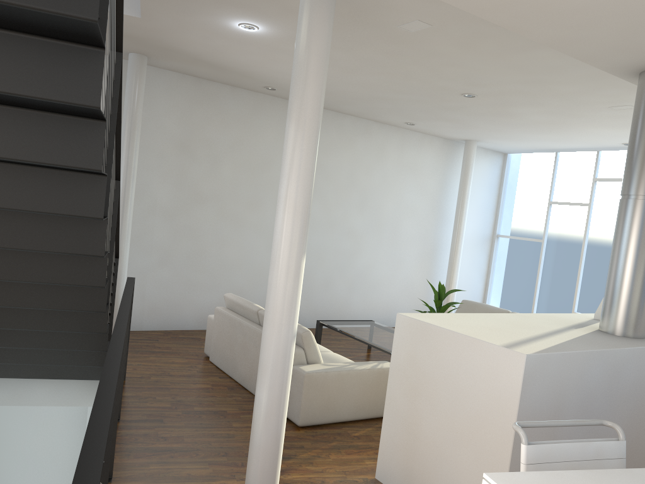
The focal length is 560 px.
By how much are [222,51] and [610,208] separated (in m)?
4.74

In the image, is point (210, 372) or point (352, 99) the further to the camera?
point (352, 99)

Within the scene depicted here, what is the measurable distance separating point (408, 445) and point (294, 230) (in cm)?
117

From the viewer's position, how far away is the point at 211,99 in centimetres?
531

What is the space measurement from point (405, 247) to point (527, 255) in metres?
1.71

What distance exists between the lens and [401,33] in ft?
10.9

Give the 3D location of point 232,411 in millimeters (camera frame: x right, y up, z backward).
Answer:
(-558, -961, -3474)

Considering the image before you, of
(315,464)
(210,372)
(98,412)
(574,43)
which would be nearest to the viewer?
(98,412)

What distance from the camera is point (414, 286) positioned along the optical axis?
7.05 metres

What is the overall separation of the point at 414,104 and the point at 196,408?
11.1ft

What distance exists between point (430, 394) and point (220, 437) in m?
1.24

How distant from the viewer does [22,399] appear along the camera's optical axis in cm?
384

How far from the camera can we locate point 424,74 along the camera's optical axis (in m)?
4.15

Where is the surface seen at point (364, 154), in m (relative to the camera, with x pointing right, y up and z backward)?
(0.48, 1.17, -6.36)

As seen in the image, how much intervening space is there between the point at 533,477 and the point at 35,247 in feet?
6.38

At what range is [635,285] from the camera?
2.83 meters

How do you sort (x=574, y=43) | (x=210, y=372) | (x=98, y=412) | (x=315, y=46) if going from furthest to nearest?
(x=210, y=372) > (x=574, y=43) > (x=315, y=46) > (x=98, y=412)

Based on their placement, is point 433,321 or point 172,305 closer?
point 433,321

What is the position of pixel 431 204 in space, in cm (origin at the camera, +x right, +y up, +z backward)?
(137, 66, -702)

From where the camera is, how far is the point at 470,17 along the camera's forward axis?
295cm

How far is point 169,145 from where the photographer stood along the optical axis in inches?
203

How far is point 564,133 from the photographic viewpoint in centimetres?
574

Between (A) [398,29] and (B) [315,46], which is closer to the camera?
(B) [315,46]
